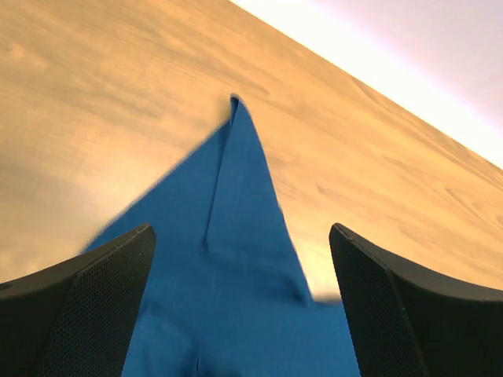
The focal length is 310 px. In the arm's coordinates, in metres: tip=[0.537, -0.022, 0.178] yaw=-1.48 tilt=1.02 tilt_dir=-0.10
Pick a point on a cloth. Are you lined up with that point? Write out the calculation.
Cloth: at (229, 309)
Going straight down, the gripper lands at: (201, 229)
Error right in the image ≈ 0.029 m
Error up in the image ≈ -0.078 m
Image right, in the arm's axes = (cos(yaw), sin(yaw)) = (cos(-1.48), sin(-1.48)) = (0.091, -0.996)
Image up, in the arm's axes = (-sin(yaw), cos(yaw)) = (0.996, 0.091)
Move = error right × image right + error up × image up = 0.029 × (0.091, -0.996) + (-0.078) × (0.996, 0.091) = (-0.075, -0.036) m
New position = tip + move = (0.537, -0.022) + (-0.075, -0.036) = (0.462, -0.058) m
Distance to move = √((-0.075)² + (-0.036)²) = 0.083 m
Lined up (within 0.02 m)? 0.083 ≥ 0.02, so no
